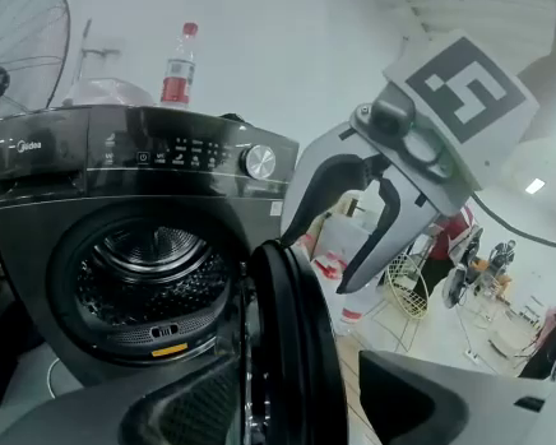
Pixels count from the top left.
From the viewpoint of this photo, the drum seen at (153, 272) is 30 in away.
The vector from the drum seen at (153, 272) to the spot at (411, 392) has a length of 38 in.
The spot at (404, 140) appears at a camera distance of 4 in.
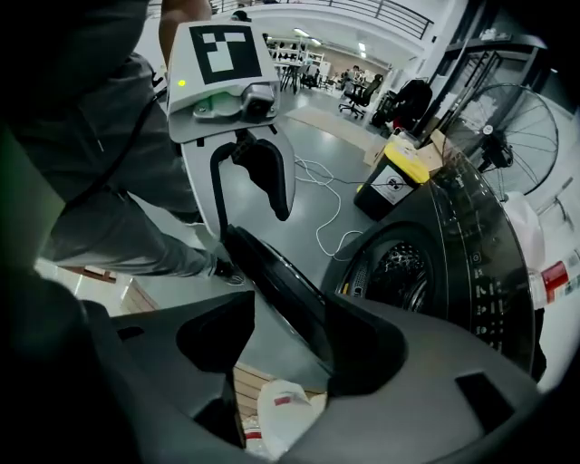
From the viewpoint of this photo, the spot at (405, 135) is 41 in away.
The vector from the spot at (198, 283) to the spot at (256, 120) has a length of 38 in.
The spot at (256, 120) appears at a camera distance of 4 in.
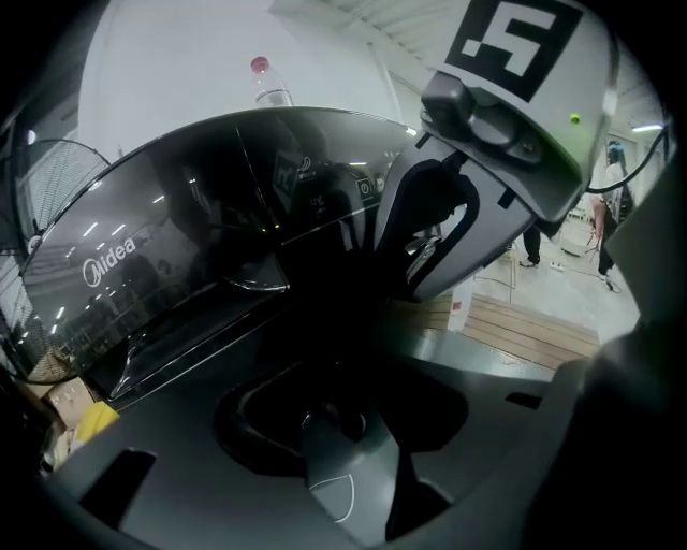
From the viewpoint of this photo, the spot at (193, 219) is 3 in away.
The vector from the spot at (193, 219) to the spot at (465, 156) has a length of 7 in.
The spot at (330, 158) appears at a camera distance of 4 in.
